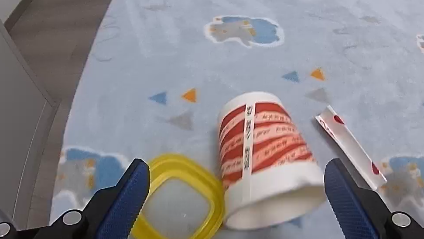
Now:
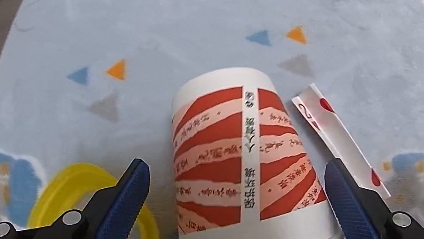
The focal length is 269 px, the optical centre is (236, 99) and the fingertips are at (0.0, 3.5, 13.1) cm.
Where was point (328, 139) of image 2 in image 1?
[341, 144]
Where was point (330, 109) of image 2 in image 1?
[342, 123]
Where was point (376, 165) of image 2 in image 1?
[376, 163]
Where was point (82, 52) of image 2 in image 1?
[159, 81]
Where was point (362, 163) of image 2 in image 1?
[366, 160]
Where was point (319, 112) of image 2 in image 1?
[334, 125]
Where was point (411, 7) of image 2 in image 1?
[406, 48]
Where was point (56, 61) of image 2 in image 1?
[137, 85]
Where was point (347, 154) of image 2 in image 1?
[355, 154]
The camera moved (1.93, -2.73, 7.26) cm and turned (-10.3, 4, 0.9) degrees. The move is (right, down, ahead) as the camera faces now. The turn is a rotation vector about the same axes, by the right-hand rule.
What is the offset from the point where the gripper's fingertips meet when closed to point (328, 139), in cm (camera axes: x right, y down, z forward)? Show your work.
Same point in image 1: (341, 144)
Lens distortion: small
Without the rotation = (341, 144) rotated by (10.3, -4, -0.9) degrees = (319, 93)
Shift in y = 93 - 139 = -46 px
Pixels from centre = 93 - 99 = -6 px
Depth = (focal length * move down - pixels from centre * move ahead) / shift = (269 * (-2.73) - (-6) * 7.26) / (-46) = (-734.37 - (-43.56)) / (-46) = -690.81 / (-46) = 15.0 cm
Right of the camera ≈ 5.4 cm
Down from the camera ≈ 2.4 cm
From the fingertips = (right, down, depth) - fingertips = (5.4, 2.4, 15.0) - (0.0, 3.5, 13.1) = (5.4, -1.1, 1.9) cm
Would the fingertips close on that exact spot? no
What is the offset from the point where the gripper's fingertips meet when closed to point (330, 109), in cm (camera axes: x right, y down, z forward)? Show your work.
Same point in image 1: (342, 123)
Lens distortion: small
Without the rotation = (342, 123) rotated by (10.3, -4, -0.9) degrees = (321, 73)
Shift in y = 73 - 109 = -36 px
Pixels from centre = 73 - 99 = -26 px
Depth = (focal length * move down - pixels from centre * move ahead) / shift = (269 * (-2.73) - (-26) * 7.26) / (-36) = (-734.37 - (-188.76)) / (-36) = -545.61 / (-36) = 15.2 cm
Right of the camera ≈ 5.5 cm
Down from the camera ≈ 0.6 cm
From the fingertips = (right, down, depth) - fingertips = (5.5, 0.6, 15.2) - (0.0, 3.5, 13.1) = (5.5, -2.9, 2.1) cm
Would the fingertips close on that exact spot? no
